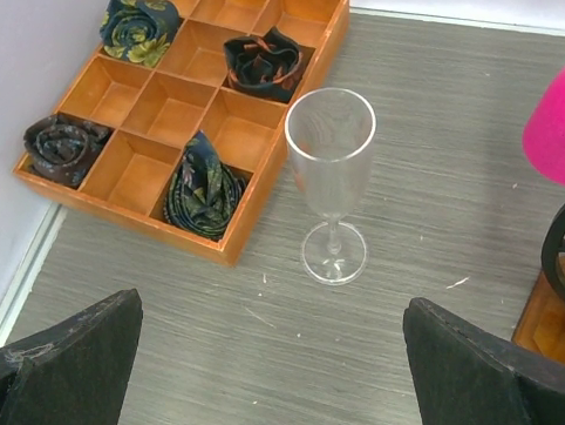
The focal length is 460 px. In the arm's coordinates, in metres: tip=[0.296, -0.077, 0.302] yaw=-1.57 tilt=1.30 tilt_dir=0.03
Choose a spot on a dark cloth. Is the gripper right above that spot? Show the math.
Dark cloth: at (266, 66)
Going straight down, the gripper lands at: (309, 401)
Error right in the picture ≈ -0.035 m
Error up in the picture ≈ 0.336 m
Picture right, in the arm's axes = (cos(yaw), sin(yaw)) = (cos(-1.57), sin(-1.57)) = (0.001, -1.000)
Picture up, in the arm's axes = (-sin(yaw), cos(yaw)) = (1.000, 0.001)
Move = error right · picture right + error up · picture up = -0.035 · (0.001, -1.000) + 0.336 · (1.000, 0.001) = (0.336, 0.035) m
New position = tip + move = (0.296, -0.077) + (0.336, 0.035) = (0.632, -0.042) m
Length of the move = √(0.336² + 0.035²) = 0.338 m
Lined up (within 0.02 m)? 0.338 ≥ 0.02, so no
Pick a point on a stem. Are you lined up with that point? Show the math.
Stem: at (333, 245)
Going straight down, the gripper lands at: (309, 401)
Error right in the picture ≈ 0.028 m
Error up in the picture ≈ 0.148 m
Picture right, in the arm's axes = (cos(yaw), sin(yaw)) = (cos(-1.57), sin(-1.57)) = (0.001, -1.000)
Picture up, in the arm's axes = (-sin(yaw), cos(yaw)) = (1.000, 0.001)
Move = error right · picture right + error up · picture up = 0.028 · (0.001, -1.000) + 0.148 · (1.000, 0.001) = (0.148, -0.028) m
New position = tip + move = (0.296, -0.077) + (0.148, -0.028) = (0.444, -0.105) m
Length of the move = √(0.148² + (-0.028)²) = 0.151 m
Lined up (within 0.02 m)? 0.151 ≥ 0.02, so no
